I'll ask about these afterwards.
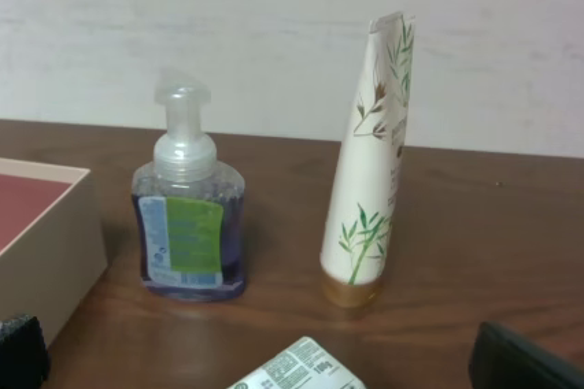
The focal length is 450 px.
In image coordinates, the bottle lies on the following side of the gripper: left.
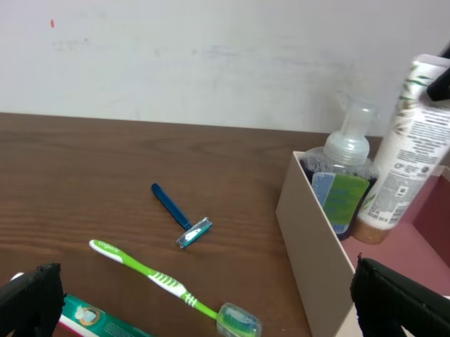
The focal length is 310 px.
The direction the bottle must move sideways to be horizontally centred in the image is left.
